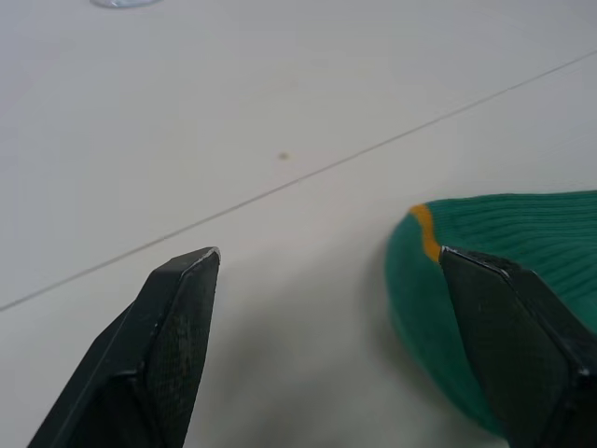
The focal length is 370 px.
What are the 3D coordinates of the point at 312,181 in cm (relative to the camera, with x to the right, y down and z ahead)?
(0.6, -1.9, 16.7)

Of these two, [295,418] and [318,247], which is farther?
[318,247]

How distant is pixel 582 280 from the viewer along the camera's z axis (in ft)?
0.392

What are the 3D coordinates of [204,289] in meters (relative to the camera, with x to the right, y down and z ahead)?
(-0.022, 0.016, 0.086)

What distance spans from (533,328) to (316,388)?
2.41 inches

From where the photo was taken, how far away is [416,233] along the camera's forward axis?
0.434 feet

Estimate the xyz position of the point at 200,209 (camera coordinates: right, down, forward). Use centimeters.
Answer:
(-4.2, -0.6, 15.8)

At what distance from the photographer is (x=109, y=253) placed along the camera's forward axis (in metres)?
0.144

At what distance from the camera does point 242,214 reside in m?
0.154

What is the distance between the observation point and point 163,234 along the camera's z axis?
0.149m

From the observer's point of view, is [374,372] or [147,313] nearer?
[147,313]

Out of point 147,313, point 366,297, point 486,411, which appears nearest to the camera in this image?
point 147,313

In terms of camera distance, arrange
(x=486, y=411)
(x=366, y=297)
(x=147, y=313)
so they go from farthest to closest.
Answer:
(x=366, y=297) > (x=486, y=411) > (x=147, y=313)

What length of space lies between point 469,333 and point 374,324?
0.039 metres

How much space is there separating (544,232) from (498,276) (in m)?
0.076

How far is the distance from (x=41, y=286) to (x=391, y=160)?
15.6 cm

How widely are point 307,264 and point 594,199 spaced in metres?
0.118

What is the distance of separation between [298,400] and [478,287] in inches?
2.22

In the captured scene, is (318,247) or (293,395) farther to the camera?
(318,247)

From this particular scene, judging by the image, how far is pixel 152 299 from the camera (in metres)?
0.068

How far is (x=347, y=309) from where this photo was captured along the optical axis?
12.2cm

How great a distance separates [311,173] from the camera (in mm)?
172

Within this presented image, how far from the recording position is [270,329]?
0.375 ft
